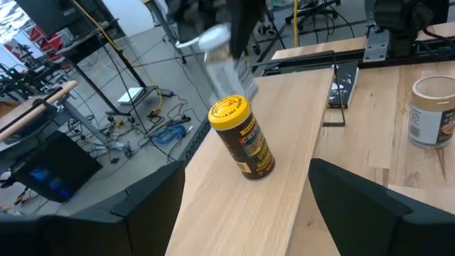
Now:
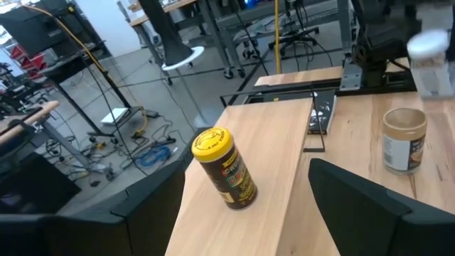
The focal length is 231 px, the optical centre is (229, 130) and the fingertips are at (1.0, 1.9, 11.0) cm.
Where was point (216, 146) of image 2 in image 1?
[234, 113]
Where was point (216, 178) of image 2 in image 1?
[233, 148]
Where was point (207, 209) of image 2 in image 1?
[224, 179]
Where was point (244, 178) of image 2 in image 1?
[261, 147]
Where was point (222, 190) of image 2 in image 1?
[239, 159]
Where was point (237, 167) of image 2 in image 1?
[255, 136]
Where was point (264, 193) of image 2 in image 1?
[282, 164]
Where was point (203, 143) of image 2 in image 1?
[220, 110]
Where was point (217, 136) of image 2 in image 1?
[235, 103]
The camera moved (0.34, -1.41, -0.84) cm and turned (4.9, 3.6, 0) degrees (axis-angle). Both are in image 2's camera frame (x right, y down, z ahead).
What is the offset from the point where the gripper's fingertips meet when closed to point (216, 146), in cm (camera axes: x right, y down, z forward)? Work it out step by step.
Same point in image 1: (234, 113)
Lens distortion: small
Without the rotation = (234, 113) rotated by (-4.9, -3.6, 0) degrees = (219, 133)
Disparity in y = 133 - 146 = -13 px
Pixels from centre = 133 - 130 = 3 px
Depth = (focal length * move down - pixels from centre * move ahead) / disparity = (231 * (-1.41) - 3 * (-0.84)) / (-13) = (-325.71 - (-2.52)) / (-13) = -323.19 / (-13) = 24.9 cm
Right of the camera = (x - centre x) * depth / focal length = (216 - 229) * 24.9 / 231 = -1.4 cm
Down from the camera = (y - centre y) * depth / focal length = (146 - 130) * 24.9 / 231 = 1.7 cm
Offset = (right, down, depth) - fingertips = (-1.4, 1.7, 24.9) - (1.0, 1.9, 11.0) = (-2.4, -0.2, 13.9) cm
Would the fingertips close on that exact spot? no
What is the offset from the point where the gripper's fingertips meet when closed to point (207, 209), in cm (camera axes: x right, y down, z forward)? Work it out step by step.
Same point in image 1: (224, 179)
Lens distortion: small
Without the rotation = (224, 179) rotated by (-4.9, -3.6, 0) degrees = (209, 200)
Disparity in y = 200 - 209 = -9 px, too small to triangulate
Depth by eye ≈ 32.8 cm
Right of the camera = (x - centre x) * depth / focal length = (207 - 229) * 32.8 / 231 = -3.1 cm
Down from the camera = (y - centre y) * depth / focal length = (209 - 130) * 32.8 / 231 = 11.2 cm
Offset = (right, down, depth) - fingertips = (-3.1, 11.2, 32.8) - (1.0, 1.9, 11.0) = (-4.1, 9.3, 21.8) cm
Would the fingertips close on that exact spot? no
